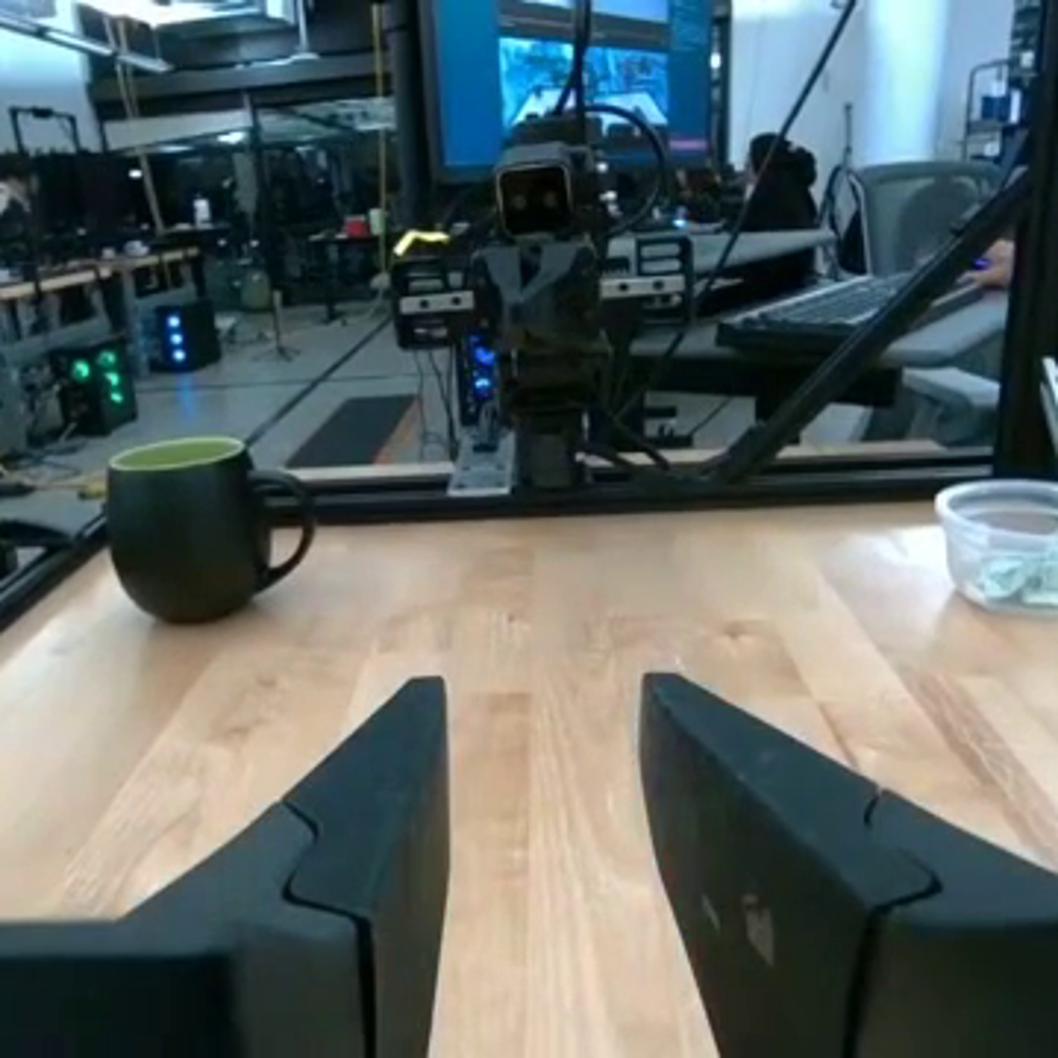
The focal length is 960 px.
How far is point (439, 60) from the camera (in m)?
1.149
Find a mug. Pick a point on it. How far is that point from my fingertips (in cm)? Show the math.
Where the fingertips would meet: pixel (537, 705), depth ≈ 11.0 cm
Mug: pixel (189, 518), depth ≈ 57.8 cm
Ahead = object depth − fingertip depth = 57.8 − 11.0 = 46.8 cm
Right of the fingertips ≈ -16.7 cm
Down from the fingertips ≈ -3.1 cm
Total distance = √(ahead² + right² + down²) = √(46.8² + (-16.7)² + (-3.1)²) = 49.8 cm
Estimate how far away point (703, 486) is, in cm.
74.5
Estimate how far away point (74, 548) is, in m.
0.729
